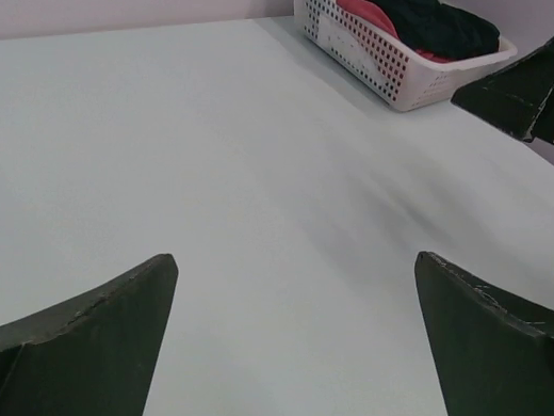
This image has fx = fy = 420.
What's the as-the-crow-flies distance from the spot at (345, 265) to the spot at (191, 47), in cm?

41.6 centimeters

Is it the spot at (108, 409) or the spot at (532, 258) that's closer to the camera?

the spot at (108, 409)

Report the point-to-point distance between the spot at (108, 409) and the spot at (237, 294). [cm]

26.1 centimeters

what is distance of the spot at (237, 294) to the camera
[cm]

35.9 centimeters

